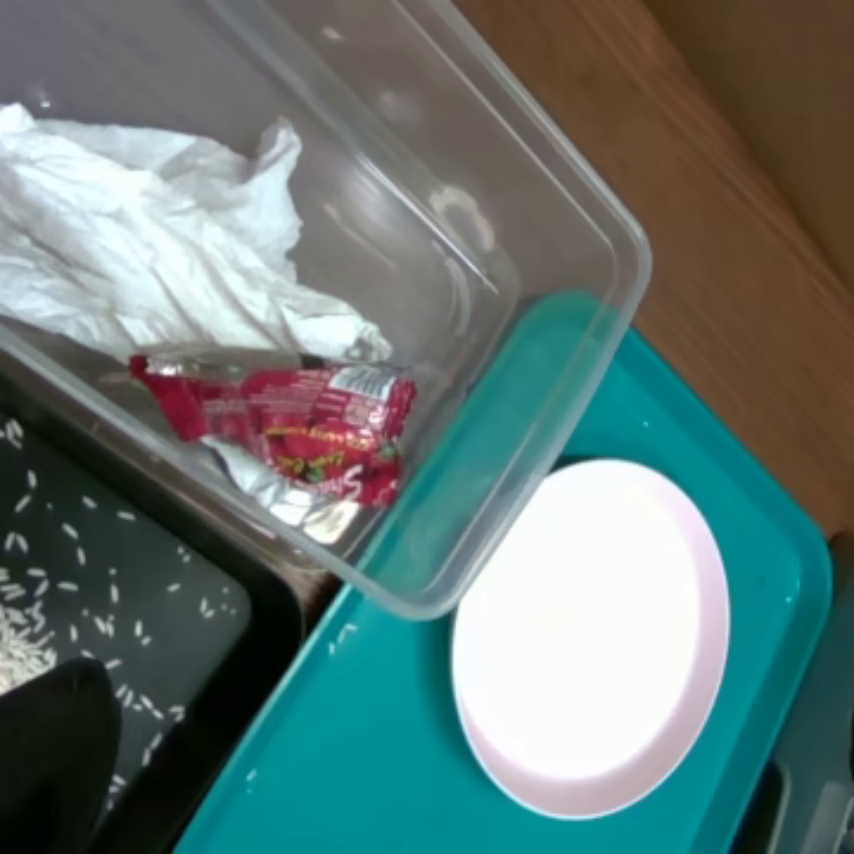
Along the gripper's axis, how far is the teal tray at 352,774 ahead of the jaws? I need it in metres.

Roughly 0.18 metres.

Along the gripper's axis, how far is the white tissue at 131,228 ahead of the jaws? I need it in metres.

Roughly 0.20 metres.

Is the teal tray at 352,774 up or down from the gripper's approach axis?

To aim directly at the teal tray at 352,774, the end effector must shift, in its own frame, down.

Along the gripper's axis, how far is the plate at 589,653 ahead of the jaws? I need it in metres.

Roughly 0.26 metres.

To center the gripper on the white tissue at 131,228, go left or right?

Should be left.

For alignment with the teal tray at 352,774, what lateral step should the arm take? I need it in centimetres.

Roughly 6 centimetres left for the teal tray at 352,774.

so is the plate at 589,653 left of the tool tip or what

No

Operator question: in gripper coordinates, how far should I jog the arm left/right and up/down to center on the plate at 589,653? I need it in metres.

To center the plate at 589,653 on the tool axis, the gripper moves 0.05 metres right and 0.22 metres down.

